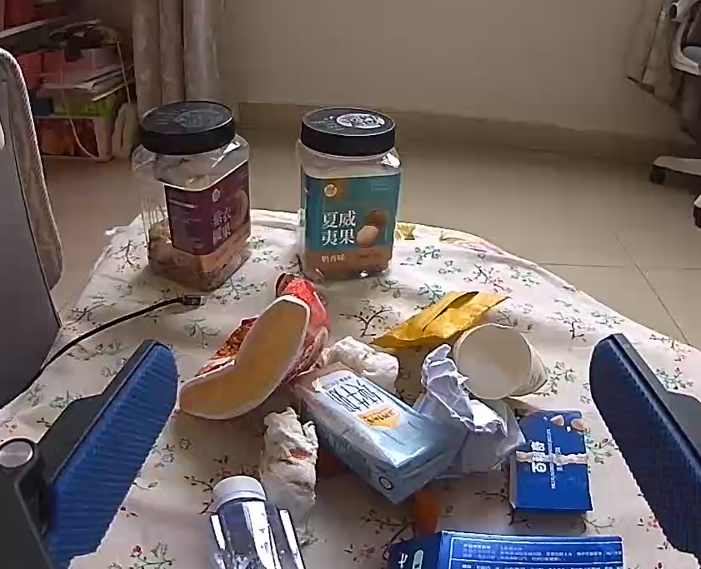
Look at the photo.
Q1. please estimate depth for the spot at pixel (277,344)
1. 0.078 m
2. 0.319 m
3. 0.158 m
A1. 2

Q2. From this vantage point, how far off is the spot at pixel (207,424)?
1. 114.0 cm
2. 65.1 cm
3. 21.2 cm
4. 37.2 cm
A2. 4

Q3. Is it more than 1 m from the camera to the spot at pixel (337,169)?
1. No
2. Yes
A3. 1

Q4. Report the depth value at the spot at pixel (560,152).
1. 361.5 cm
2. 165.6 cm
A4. 2

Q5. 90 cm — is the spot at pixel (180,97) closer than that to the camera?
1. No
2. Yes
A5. 1

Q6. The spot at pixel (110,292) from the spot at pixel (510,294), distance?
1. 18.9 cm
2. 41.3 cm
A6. 2

